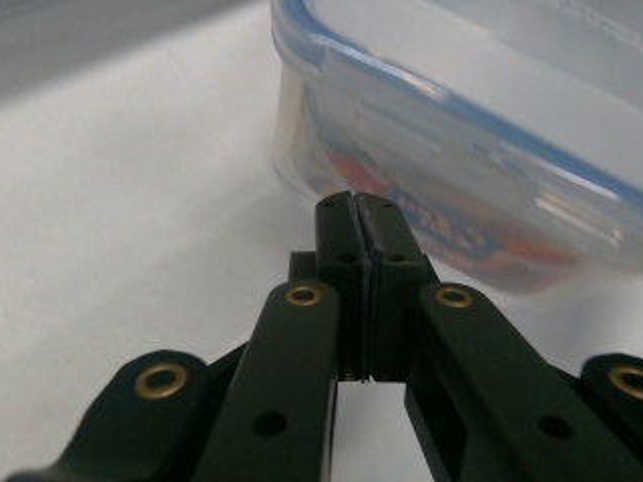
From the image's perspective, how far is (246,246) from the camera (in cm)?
14.1

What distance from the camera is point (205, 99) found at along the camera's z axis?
0.163 metres

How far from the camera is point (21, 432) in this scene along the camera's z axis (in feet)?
0.356

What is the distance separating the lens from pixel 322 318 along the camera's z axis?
7.2 centimetres

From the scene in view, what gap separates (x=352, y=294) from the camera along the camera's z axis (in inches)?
3.32

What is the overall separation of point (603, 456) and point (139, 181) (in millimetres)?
140

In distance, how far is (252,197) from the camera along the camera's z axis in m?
0.149

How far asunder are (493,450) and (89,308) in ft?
0.371

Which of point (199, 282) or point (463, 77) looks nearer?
point (199, 282)

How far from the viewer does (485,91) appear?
18.2 centimetres

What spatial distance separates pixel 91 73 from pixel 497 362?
16.5 centimetres

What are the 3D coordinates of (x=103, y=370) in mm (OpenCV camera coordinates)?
(-59, 35, 118)

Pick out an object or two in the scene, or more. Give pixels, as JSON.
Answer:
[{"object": "container", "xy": [501, 151]}]

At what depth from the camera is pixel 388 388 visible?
130mm

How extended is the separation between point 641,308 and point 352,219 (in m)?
0.129

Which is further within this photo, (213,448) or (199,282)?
(199,282)

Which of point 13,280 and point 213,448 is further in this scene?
point 13,280

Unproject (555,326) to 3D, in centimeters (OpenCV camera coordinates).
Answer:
(8.1, 3.0, 15.0)
